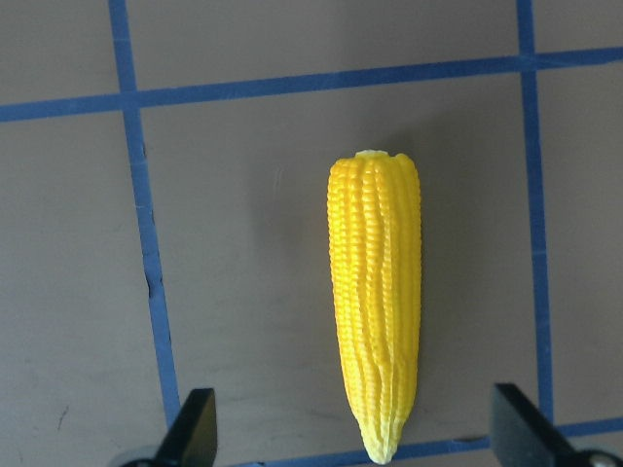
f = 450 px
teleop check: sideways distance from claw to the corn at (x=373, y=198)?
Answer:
right by 1.8 centimeters
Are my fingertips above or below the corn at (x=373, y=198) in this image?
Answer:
below
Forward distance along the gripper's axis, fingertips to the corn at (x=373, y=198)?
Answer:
7.8 centimeters
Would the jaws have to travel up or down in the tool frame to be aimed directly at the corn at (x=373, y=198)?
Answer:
up
